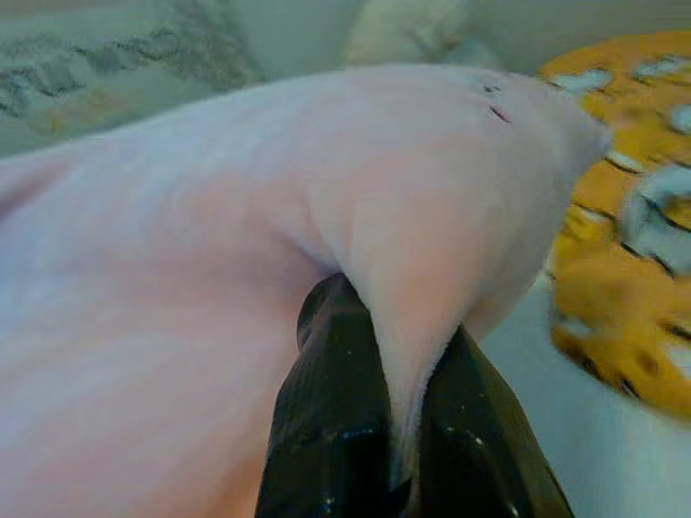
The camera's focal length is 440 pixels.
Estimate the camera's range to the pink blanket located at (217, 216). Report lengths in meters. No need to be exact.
It's about 0.12 meters away.
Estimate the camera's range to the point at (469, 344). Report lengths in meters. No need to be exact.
It's about 0.06 meters away.
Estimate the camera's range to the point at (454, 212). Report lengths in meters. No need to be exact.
It's about 0.08 meters away.
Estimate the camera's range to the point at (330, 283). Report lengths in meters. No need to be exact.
It's about 0.08 meters away.
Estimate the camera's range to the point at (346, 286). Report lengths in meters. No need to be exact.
It's about 0.07 meters away.
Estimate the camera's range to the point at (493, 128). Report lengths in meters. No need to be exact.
It's about 0.12 meters away.
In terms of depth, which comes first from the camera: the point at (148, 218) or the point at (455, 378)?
The point at (455, 378) is nearer the lens.
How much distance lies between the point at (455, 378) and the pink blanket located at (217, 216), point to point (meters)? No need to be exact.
Approximately 0.08 meters.
